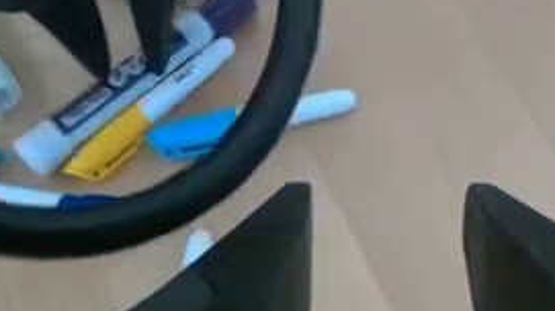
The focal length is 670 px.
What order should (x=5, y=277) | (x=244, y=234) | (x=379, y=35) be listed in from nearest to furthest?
(x=244, y=234)
(x=5, y=277)
(x=379, y=35)

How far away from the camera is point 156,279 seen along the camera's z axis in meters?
0.266

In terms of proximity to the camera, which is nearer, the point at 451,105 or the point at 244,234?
the point at 244,234

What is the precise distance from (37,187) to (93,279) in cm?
4.6

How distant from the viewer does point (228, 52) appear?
295mm

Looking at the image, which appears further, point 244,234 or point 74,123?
point 74,123

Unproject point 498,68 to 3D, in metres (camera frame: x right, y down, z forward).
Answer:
(0.099, -0.039, 0.291)

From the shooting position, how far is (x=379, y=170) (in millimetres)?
277

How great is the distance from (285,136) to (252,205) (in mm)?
33

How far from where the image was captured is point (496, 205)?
95 millimetres

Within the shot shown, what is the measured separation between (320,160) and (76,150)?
102 millimetres

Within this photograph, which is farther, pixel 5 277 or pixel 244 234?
pixel 5 277

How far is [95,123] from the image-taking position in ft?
0.940

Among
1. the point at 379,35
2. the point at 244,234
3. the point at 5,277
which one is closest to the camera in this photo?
the point at 244,234

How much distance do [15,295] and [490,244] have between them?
0.726 feet

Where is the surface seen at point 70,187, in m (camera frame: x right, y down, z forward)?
(-0.084, 0.012, 0.282)

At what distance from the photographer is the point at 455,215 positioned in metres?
0.269

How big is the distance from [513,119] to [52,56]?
20.5cm

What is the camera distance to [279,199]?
100mm

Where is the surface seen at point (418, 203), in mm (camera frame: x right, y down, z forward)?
(58, 19, 271)

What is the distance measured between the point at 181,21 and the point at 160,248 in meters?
0.099

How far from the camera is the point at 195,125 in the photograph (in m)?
0.284

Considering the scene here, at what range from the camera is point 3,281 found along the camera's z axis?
0.883ft
